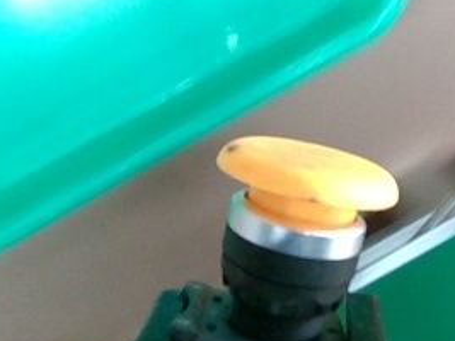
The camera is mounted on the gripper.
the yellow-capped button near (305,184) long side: 4 centimeters
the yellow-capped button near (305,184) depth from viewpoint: 13 centimeters
